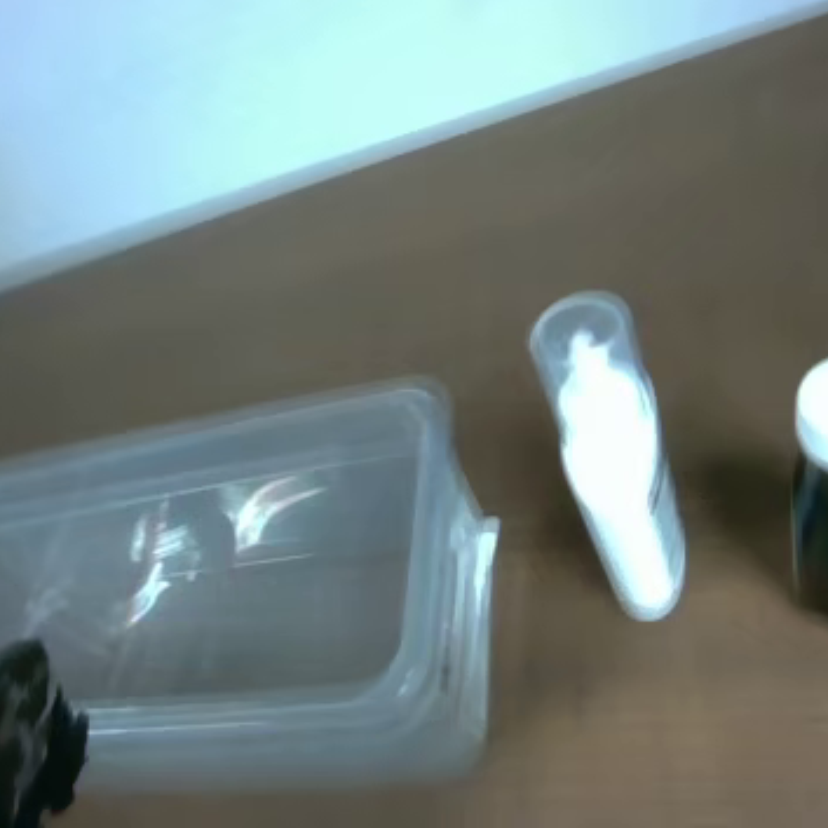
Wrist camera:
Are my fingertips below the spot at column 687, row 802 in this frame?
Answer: No.
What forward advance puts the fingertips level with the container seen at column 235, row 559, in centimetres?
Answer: Approximately 26.8 centimetres.
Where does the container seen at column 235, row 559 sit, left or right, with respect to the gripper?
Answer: My answer: left.
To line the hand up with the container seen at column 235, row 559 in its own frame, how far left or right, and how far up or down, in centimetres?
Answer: Move 10.2 centimetres to the left and 17.7 centimetres down.
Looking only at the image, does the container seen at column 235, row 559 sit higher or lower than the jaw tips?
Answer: In the image, the container seen at column 235, row 559 appears higher than the jaw tips.
